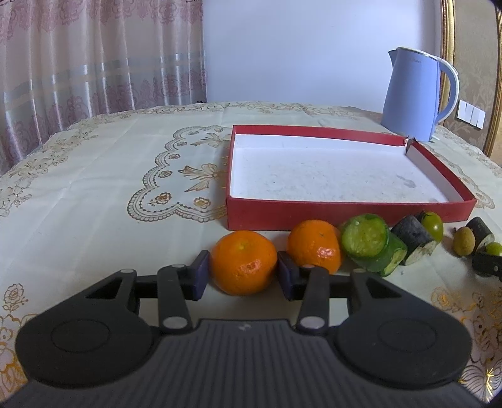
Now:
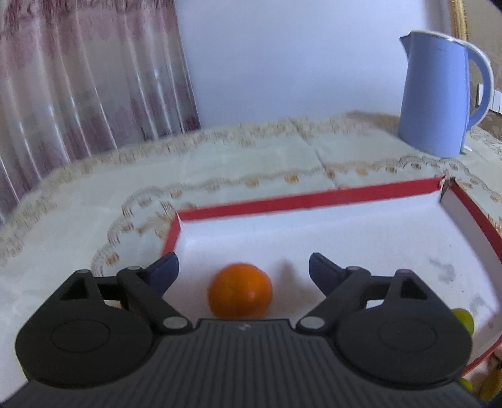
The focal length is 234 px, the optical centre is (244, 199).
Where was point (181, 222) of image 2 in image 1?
[235, 133]
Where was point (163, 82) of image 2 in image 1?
[182, 67]
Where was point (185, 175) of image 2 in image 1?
[222, 122]
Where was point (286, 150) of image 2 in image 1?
[296, 118]
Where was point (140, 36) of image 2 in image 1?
[169, 22]
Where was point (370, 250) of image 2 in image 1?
[357, 163]
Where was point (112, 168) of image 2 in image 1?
[151, 116]
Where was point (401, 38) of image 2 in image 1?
[389, 52]
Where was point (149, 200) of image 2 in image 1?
[196, 132]
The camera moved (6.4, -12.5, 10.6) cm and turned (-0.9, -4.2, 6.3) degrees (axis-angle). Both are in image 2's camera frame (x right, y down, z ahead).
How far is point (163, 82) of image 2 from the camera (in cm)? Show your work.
Match in image 1: (182, 67)
Lens distortion: too large to triangulate
Depth by eye ≈ 101.9 cm
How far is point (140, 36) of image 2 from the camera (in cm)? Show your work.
Match in image 1: (169, 22)
Lens distortion: too large to triangulate
Depth by eye ≈ 80.6 cm
